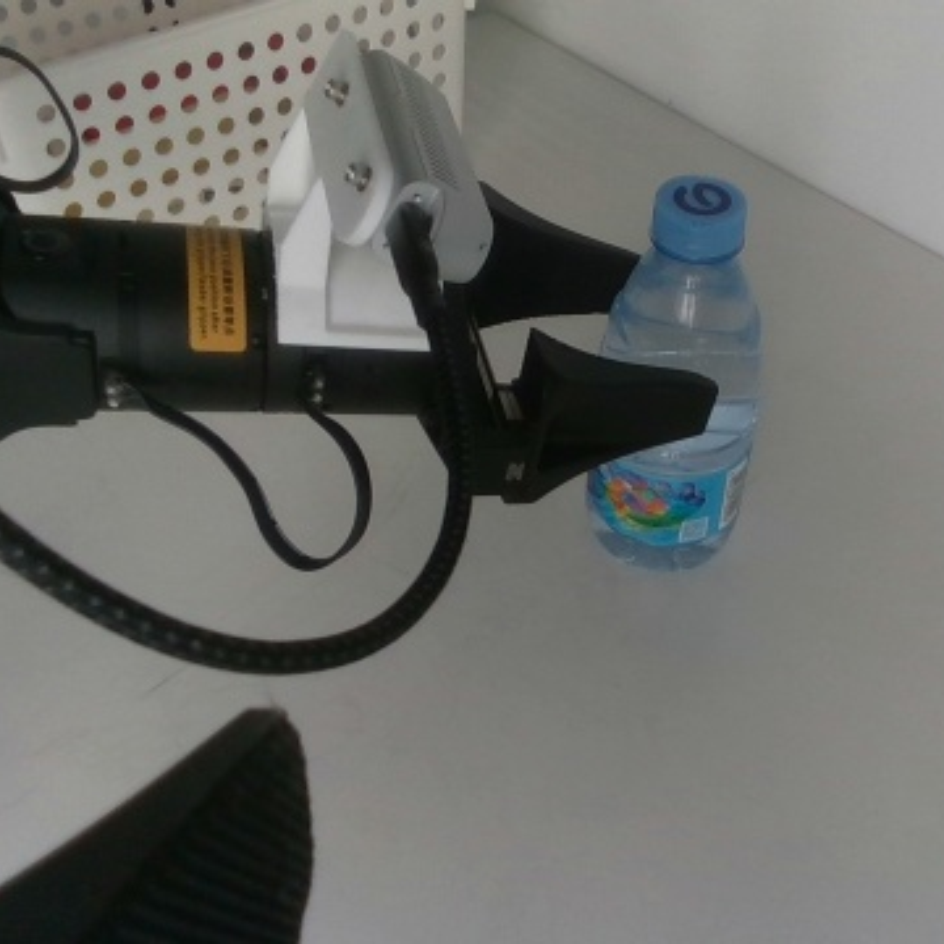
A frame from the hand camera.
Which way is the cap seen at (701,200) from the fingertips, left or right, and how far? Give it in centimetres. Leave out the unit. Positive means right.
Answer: +2.5
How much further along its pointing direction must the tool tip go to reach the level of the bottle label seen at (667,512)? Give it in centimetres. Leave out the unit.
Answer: 32.9
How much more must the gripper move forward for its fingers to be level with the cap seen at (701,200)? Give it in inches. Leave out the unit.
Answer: 12.1
